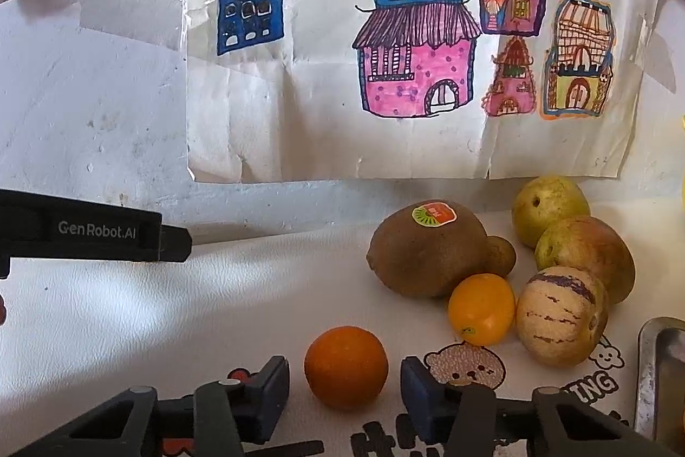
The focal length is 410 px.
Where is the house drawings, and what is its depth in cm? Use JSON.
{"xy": [416, 51], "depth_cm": 21.2}
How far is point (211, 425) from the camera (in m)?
0.074
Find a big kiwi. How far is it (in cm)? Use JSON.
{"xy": [427, 253], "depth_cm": 19.0}
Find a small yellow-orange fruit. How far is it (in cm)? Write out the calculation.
Pixel: (482, 308)
Endpoints: (479, 346), (483, 273)
Apparent size = √((483 − 479)² + (346 − 273)²) = 73 px
Actual size ≈ 3.4 cm
Distance from the camera = focal length × actual size / apparent size = 410 × 3.4 / 73 = 19.1 cm
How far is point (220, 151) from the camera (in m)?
0.202
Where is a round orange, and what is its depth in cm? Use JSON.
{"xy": [345, 366], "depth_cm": 14.7}
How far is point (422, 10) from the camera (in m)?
0.197
